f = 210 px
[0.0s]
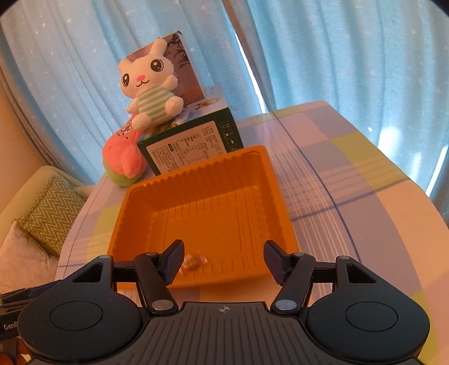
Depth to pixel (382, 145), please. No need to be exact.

62 centimeters.

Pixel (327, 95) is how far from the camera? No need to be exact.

57 centimeters.

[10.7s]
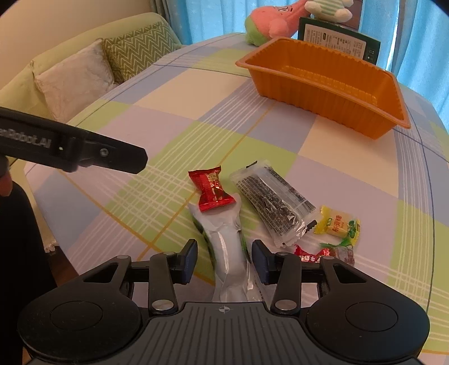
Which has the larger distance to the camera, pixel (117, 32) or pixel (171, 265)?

Pixel (117, 32).

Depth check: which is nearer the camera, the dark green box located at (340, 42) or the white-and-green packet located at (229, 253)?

The white-and-green packet.

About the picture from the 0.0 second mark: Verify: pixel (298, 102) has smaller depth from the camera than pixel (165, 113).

No.

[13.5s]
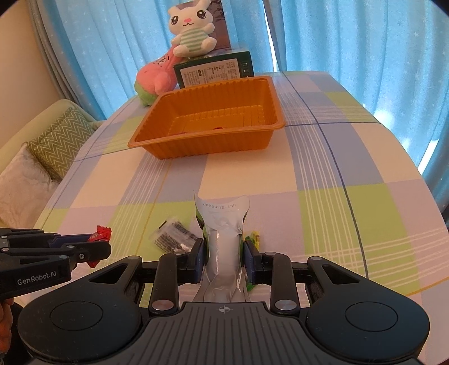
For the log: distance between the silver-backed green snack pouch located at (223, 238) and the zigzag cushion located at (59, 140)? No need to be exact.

127 centimeters.

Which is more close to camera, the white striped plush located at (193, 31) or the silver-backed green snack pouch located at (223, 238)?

The silver-backed green snack pouch.

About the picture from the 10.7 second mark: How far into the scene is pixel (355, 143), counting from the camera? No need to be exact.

25 centimeters.

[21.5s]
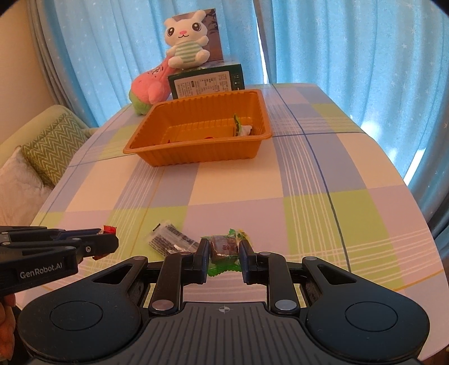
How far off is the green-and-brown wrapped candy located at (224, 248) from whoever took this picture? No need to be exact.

13 centimeters.

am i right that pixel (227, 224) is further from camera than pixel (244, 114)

No.

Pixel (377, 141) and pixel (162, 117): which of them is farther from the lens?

Pixel (377, 141).

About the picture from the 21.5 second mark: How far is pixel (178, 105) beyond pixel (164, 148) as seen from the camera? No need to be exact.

14 centimeters.

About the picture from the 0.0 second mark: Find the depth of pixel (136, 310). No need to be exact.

5 centimeters.

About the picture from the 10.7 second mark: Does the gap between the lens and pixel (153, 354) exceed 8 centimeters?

No.

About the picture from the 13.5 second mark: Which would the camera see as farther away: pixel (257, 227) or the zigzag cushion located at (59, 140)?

The zigzag cushion located at (59, 140).

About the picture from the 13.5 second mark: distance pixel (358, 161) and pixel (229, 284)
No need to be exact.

30 centimeters.

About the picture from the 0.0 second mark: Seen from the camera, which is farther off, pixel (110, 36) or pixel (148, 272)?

Pixel (110, 36).

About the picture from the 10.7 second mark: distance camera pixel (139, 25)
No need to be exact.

88 centimeters.

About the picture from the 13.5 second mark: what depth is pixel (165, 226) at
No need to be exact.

26 centimeters.

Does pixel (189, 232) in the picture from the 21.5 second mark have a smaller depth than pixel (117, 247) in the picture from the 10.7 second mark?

No.

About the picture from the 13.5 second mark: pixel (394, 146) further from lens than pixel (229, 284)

Yes.

